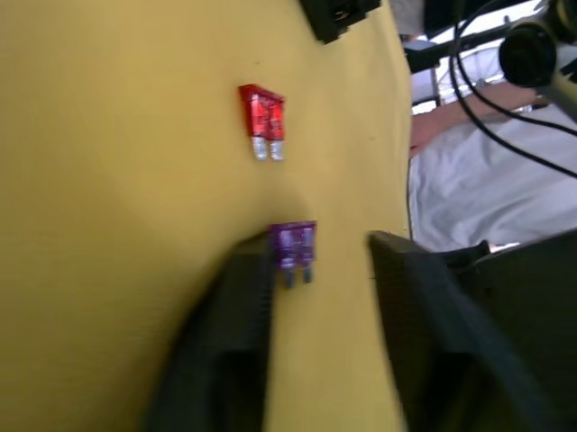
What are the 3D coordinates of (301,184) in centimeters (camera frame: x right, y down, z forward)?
(0.4, -1.0, 12.3)

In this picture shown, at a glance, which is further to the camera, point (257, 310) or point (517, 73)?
point (517, 73)

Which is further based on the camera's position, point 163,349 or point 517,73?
point 517,73

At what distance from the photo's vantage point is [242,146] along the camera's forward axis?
3.85 inches

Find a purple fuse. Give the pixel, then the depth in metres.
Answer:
[292, 247], 0.098 metres

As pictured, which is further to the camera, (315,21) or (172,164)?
(315,21)

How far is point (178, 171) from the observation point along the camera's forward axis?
0.251ft

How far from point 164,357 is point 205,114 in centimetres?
5.4

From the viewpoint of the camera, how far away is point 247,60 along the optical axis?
107 mm

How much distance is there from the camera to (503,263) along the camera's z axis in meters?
0.29

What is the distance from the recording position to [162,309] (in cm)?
6.7

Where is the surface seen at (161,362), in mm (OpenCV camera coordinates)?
(-23, 27, 66)

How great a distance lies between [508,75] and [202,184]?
1.387 feet

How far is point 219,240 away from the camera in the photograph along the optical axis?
83mm

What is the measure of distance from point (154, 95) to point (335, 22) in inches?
4.59

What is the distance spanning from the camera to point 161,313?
0.220 feet

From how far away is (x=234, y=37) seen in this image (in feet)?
0.34

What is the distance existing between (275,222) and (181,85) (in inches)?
1.76
